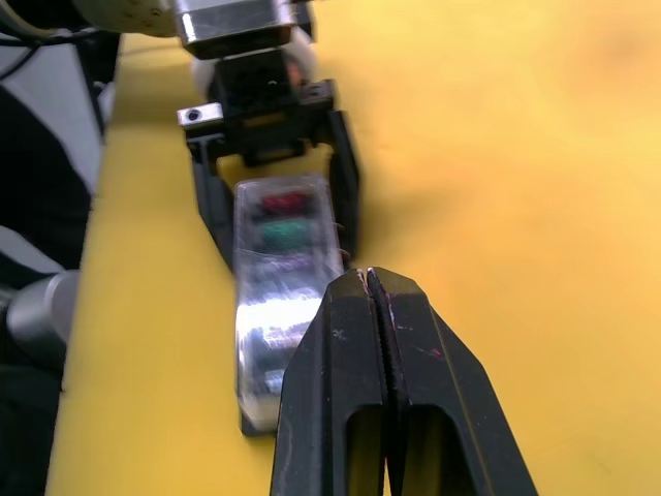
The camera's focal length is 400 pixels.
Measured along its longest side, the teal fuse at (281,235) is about 2 centimeters.
